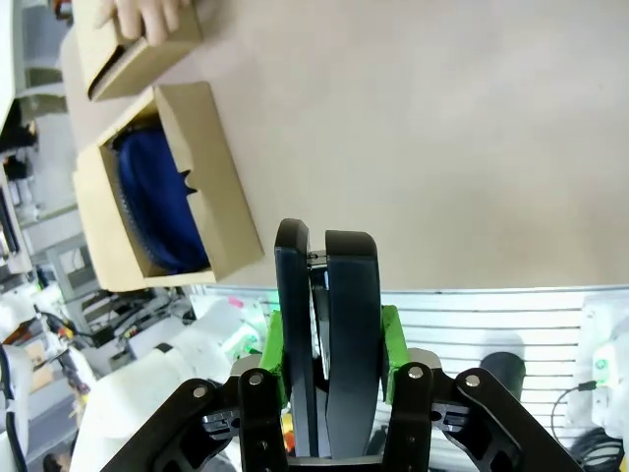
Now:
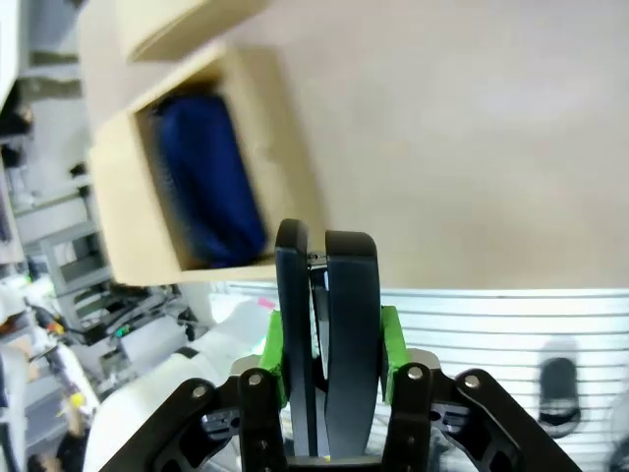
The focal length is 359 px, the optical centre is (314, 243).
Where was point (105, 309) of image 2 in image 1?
[114, 312]
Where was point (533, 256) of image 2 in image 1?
[432, 259]
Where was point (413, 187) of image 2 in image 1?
[319, 200]
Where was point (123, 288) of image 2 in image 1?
[129, 291]
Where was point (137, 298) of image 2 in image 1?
[142, 300]
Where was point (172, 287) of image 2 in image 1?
[176, 289]
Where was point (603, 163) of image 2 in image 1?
[496, 166]
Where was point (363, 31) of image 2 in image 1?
[269, 63]
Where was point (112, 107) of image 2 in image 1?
[91, 134]
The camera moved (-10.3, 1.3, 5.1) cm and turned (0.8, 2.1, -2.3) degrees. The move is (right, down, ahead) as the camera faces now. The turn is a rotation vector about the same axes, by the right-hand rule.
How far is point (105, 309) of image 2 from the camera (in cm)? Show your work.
Match in image 1: (114, 312)
Lens distortion: too large to triangulate
Depth by eye ≈ 188.2 cm
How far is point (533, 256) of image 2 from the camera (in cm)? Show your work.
Match in image 1: (432, 259)
Lens distortion: too large to triangulate
Depth by eye ≈ 29.6 cm
